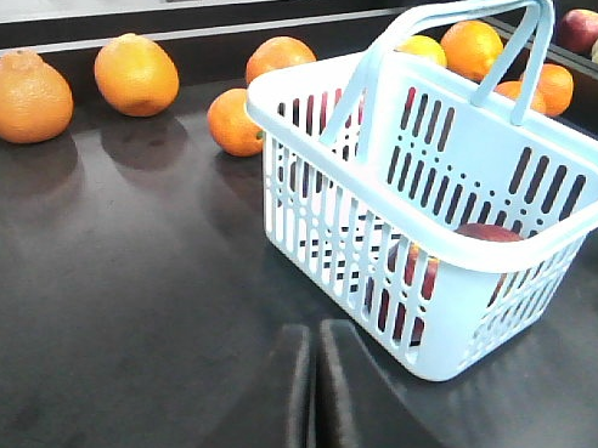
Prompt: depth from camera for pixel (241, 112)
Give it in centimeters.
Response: Around 65.5 cm

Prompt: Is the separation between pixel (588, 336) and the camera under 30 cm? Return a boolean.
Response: False

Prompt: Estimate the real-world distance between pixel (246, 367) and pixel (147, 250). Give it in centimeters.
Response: Around 15.9 cm

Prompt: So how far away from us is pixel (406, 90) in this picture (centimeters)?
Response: Around 57.9 cm

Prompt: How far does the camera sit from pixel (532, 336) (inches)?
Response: Around 19.9 in

